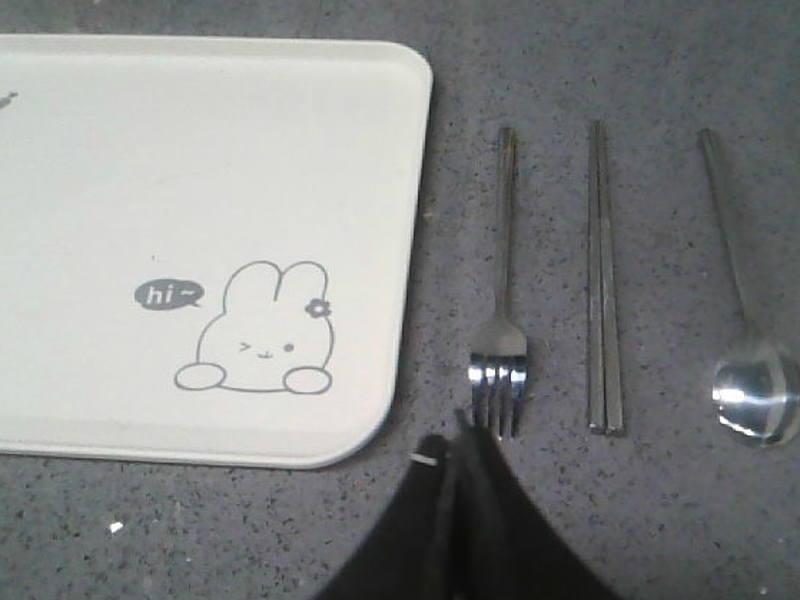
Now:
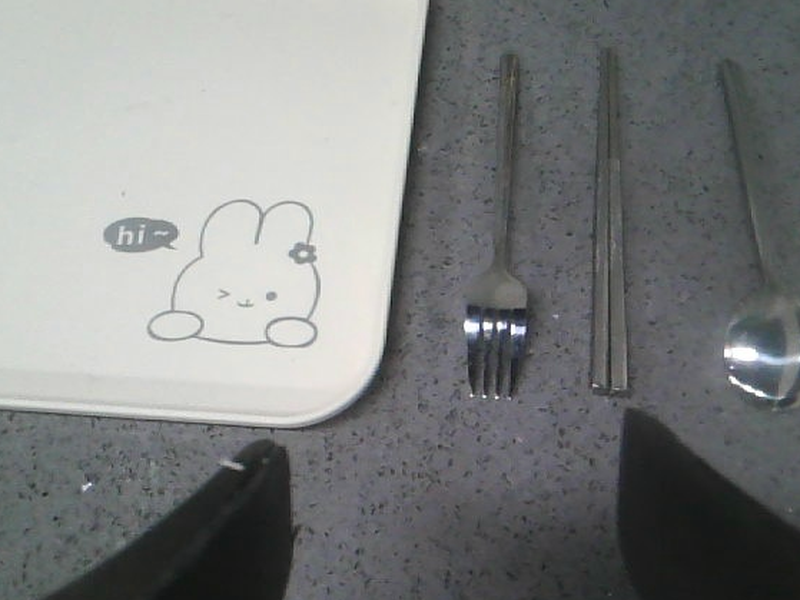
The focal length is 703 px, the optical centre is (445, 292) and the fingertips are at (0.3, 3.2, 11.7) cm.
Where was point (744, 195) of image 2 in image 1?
[727, 249]
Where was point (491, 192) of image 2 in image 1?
[491, 250]
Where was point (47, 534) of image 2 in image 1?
[78, 573]
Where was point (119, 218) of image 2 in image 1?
[149, 279]
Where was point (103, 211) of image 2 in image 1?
[135, 273]
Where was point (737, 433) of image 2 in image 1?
[728, 468]
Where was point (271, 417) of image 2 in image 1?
[288, 459]
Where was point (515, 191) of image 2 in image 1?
[514, 249]
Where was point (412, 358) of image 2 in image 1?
[421, 403]
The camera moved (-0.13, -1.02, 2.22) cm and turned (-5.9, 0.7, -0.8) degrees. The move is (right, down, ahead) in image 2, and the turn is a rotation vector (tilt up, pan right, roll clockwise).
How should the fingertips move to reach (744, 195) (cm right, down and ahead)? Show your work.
Same point in image 1: (727, 249)
Lens distortion: small
Corrected for the turn = (727, 249) rotated by (5.9, -0.7, 0.8) degrees = (721, 180)
Disparity in x = 721 - 744 = -23 px
Pixels from centre = 721 - 445 = 276 px
Depth = (focal length × move right - pixels from centre × move ahead) / disparity = (703 × (-0.13) - 276 × 2.22) / (-23) = (-91.39 - 612.72) / (-23) = -704.11 / (-23) = 30.6 cm
Right of the camera = (x - centre x) × depth / focal length = (744 - 445) × 30.6 / 703 = 13.0 cm
Down from the camera = (y - centre y) × depth / focal length = (195 - 292) × 30.6 / 703 = -4.2 cm
From the fingertips = (right, down, depth) - fingertips = (13.0, -4.2, 30.6) - (0.3, 3.2, 11.7) = (12.7, -7.4, 18.9) cm
Between the fingers? no
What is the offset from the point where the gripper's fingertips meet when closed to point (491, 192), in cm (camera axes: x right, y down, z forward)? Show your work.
Same point in image 1: (491, 250)
Lens distortion: small
Corrected for the turn = (491, 250) rotated by (5.9, -0.7, 0.8) degrees = (484, 177)
Disparity in y = 177 - 192 = -15 px
Pixels from centre = 177 - 292 = -115 px
Depth = (focal length × move down - pixels from centre × move ahead) / disparity = (703 × (-1.02) - (-115) × 2.22) / (-15) = (-717.06 - (-255.3)) / (-15) = -461.76 / (-15) = 30.8 cm
Right of the camera = (x - centre x) × depth / focal length = (491 - 445) × 30.8 / 703 = 2.0 cm
Down from the camera = (y - centre y) × depth / focal length = (192 - 292) × 30.8 / 703 = -4.4 cm
From the fingertips = (right, down, depth) - fingertips = (2.0, -4.4, 30.8) - (0.3, 3.2, 11.7) = (1.7, -7.6, 19.1) cm
Between the fingers? no
